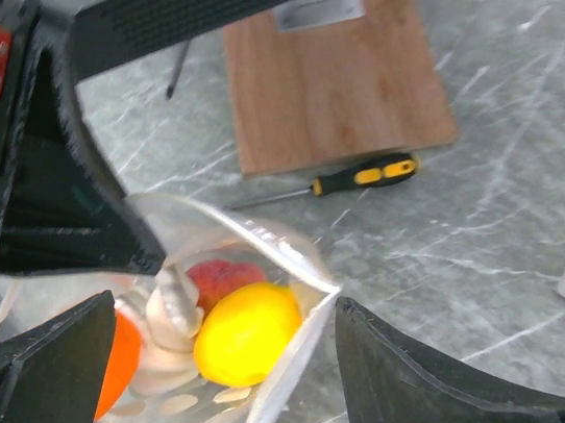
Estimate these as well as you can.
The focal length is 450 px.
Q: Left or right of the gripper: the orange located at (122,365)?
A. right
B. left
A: B.
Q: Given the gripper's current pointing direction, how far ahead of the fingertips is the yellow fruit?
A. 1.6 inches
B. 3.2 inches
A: B.
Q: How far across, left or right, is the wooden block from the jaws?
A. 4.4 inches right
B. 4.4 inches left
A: A.
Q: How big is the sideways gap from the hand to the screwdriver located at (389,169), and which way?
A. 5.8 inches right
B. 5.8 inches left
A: A.
